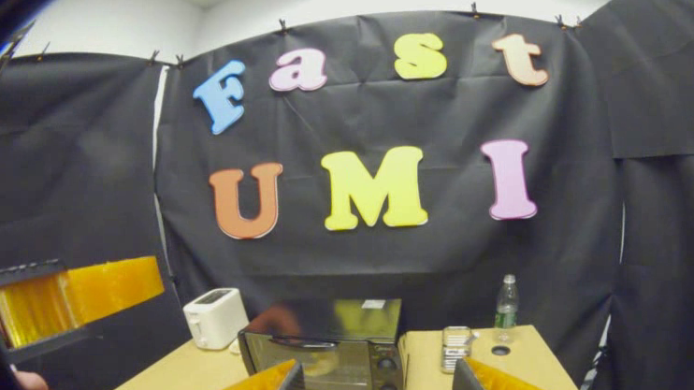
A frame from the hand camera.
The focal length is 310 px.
Find which of the spot at (547, 368) and the spot at (330, 157) lies farther from the camera.
the spot at (330, 157)
I'm trying to figure out if the spot at (438, 308) or the spot at (271, 327) is closer to the camera. Which?
the spot at (271, 327)
How far away from the viewer does the spot at (597, 214) sit in cm?
78.3 centimeters
Guess how far the spot at (470, 185) is from the lens. (in cm)
93.3 centimeters
The spot at (597, 214) is how far from the spot at (189, 115) in cm?
158.8 centimeters
